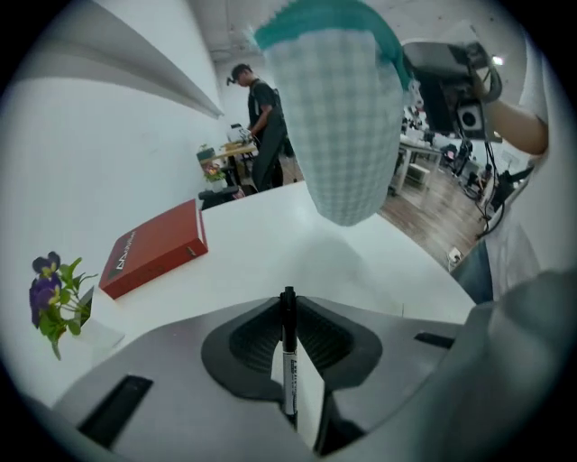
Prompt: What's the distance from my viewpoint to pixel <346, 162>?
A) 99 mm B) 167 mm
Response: A)

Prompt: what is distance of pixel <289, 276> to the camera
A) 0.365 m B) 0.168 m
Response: B)

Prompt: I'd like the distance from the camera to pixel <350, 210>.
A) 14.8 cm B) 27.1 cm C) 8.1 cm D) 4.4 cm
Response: A)

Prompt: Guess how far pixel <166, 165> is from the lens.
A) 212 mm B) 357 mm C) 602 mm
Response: C)

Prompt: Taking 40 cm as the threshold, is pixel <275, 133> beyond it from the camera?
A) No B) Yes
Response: B)

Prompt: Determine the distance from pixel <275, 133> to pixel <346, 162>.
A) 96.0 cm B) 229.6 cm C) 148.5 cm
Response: A)

